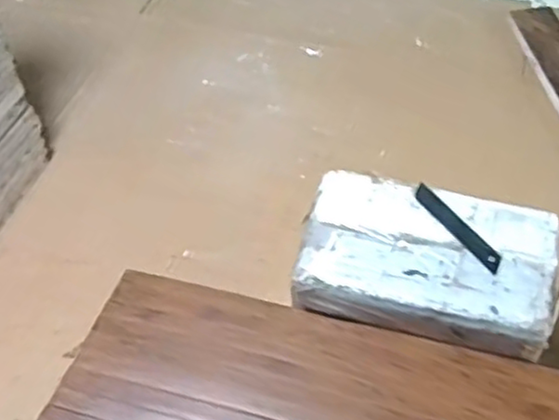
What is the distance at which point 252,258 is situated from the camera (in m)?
0.679

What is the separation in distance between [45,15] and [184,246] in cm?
43.3

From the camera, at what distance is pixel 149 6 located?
938 mm

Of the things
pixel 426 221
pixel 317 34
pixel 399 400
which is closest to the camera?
pixel 399 400

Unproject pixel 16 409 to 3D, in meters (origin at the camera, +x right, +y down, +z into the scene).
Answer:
(-0.209, 0.158, 0.587)

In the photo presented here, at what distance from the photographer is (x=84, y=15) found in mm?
925

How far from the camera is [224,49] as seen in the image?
867mm

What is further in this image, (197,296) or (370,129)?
(370,129)

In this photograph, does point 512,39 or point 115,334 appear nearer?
point 115,334

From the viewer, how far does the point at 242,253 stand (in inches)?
26.91

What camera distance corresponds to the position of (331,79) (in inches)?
32.40

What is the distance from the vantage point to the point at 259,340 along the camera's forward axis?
552 mm

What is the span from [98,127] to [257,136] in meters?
0.174

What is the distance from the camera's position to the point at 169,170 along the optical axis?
2.439 feet

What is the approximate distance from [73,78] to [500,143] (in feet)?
1.654

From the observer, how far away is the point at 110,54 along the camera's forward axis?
87.1 centimetres

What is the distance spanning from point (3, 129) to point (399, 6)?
0.513 meters

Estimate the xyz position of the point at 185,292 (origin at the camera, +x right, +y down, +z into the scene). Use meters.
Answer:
(-0.076, 0.066, 0.581)

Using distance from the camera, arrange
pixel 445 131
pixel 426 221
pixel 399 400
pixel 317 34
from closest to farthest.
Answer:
pixel 399 400 → pixel 426 221 → pixel 445 131 → pixel 317 34

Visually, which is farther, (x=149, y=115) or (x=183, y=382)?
(x=149, y=115)

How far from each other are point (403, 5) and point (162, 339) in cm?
57.2

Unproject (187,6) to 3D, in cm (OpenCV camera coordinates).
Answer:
(-12.4, -27.4, 93.4)

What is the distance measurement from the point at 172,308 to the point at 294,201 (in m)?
0.196
